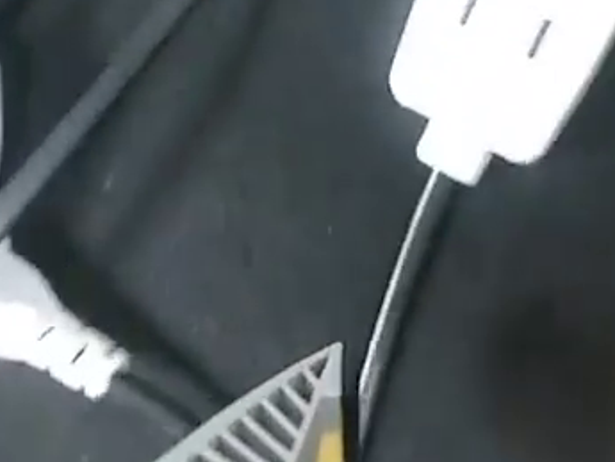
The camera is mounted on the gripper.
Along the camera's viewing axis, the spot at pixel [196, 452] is 10.3 centimeters out.
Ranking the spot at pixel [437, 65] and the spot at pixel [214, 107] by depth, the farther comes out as the spot at pixel [214, 107].
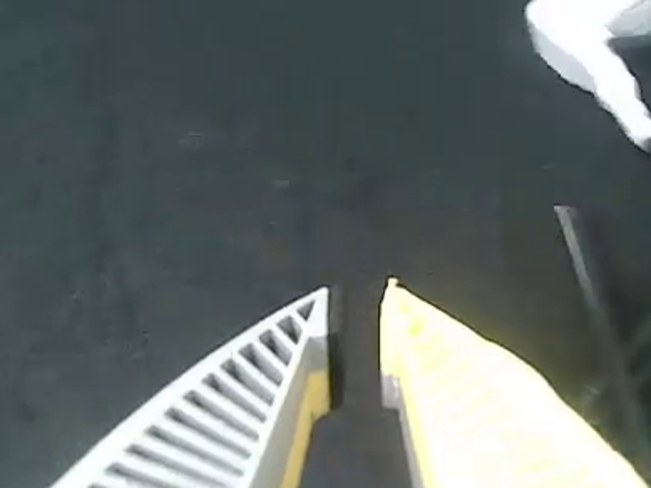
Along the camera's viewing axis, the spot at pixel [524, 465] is 8.9 centimeters out.
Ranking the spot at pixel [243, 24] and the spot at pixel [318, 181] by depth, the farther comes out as the spot at pixel [243, 24].
